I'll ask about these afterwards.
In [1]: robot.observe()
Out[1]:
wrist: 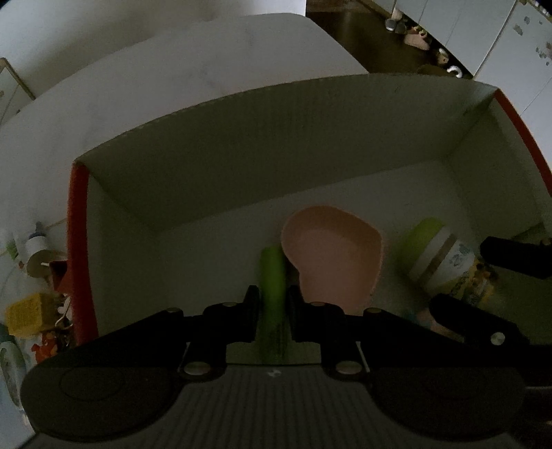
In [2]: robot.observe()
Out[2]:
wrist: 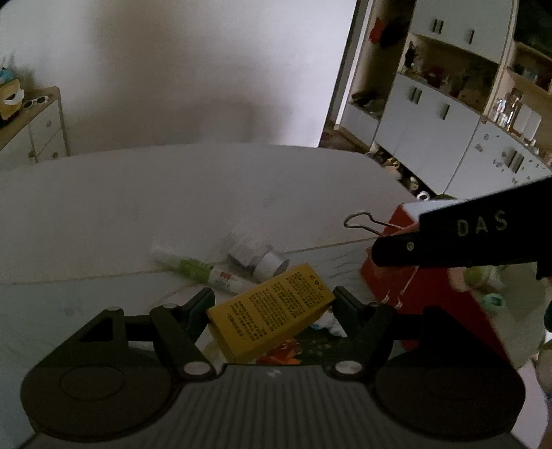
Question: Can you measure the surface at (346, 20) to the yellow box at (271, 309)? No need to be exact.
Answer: ~131 centimetres

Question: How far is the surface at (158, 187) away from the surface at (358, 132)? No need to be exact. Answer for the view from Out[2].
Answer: ~275 centimetres

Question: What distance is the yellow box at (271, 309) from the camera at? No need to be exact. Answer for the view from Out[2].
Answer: ~13 centimetres

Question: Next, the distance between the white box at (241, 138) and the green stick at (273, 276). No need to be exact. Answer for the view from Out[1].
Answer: ~8 centimetres

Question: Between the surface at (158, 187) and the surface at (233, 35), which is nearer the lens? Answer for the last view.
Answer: the surface at (158, 187)

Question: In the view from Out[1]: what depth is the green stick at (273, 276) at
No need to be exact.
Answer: ~16 centimetres

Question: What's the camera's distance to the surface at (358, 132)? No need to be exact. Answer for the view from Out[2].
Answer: ~266 centimetres

